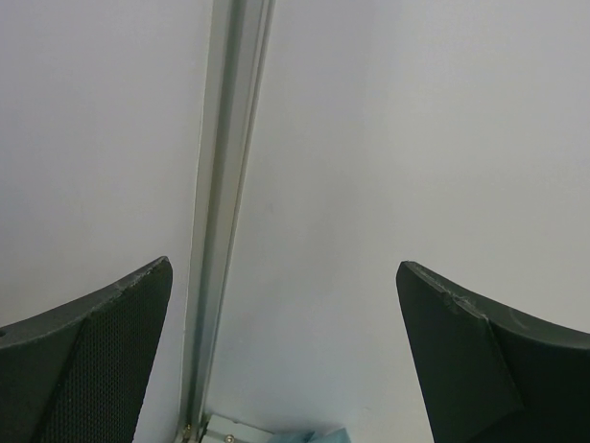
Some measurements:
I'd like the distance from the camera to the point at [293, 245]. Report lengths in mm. 335
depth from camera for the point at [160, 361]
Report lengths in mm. 338
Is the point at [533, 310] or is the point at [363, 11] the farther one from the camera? point at [533, 310]
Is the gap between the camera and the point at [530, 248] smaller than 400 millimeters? Yes.
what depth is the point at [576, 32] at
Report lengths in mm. 216
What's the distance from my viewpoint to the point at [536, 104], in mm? 239
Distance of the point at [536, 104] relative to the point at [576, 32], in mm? 43
